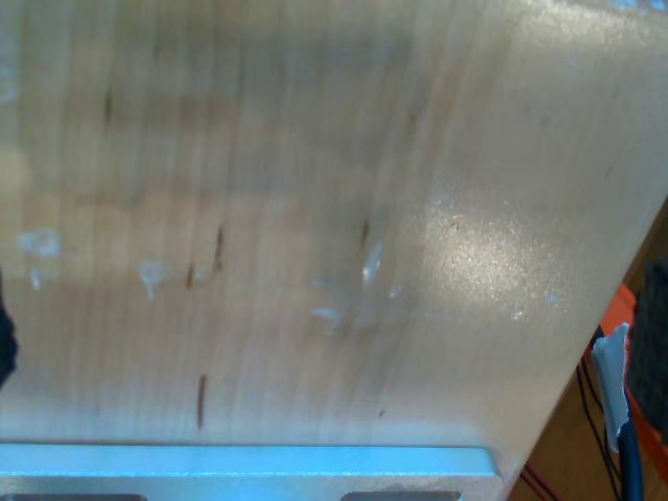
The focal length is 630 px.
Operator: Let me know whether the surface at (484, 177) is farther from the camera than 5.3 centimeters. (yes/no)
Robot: yes
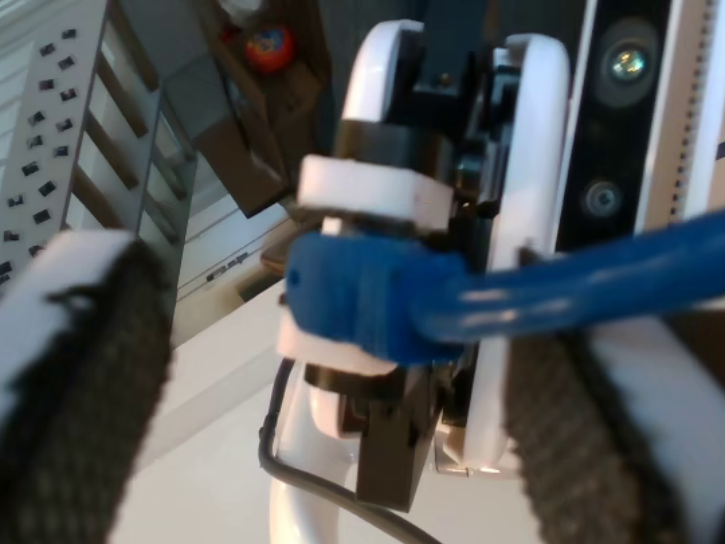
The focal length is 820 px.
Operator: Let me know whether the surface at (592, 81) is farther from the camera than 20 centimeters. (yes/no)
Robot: no
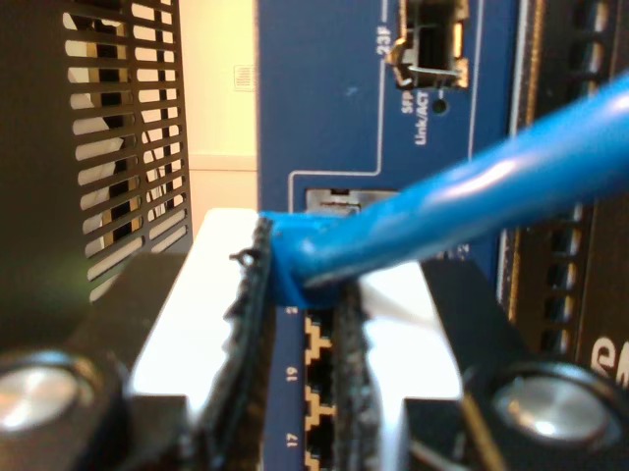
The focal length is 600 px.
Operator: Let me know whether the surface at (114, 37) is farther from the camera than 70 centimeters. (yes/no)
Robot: no
